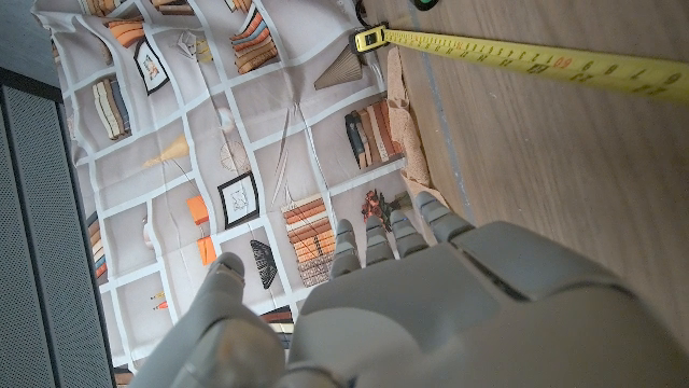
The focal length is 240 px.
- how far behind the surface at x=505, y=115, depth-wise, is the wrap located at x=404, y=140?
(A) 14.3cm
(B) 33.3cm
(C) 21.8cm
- (C)
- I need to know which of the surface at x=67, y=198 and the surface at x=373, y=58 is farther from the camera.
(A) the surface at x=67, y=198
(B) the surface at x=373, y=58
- (A)
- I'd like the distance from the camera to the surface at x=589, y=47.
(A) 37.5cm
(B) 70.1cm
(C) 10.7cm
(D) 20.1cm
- (C)
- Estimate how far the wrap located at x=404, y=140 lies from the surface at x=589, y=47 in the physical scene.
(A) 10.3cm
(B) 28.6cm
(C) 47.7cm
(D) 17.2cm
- (B)
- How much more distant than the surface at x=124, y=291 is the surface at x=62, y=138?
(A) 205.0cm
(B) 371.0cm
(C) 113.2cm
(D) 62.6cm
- (D)
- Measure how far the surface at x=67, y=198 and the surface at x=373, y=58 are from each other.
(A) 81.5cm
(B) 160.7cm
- (B)
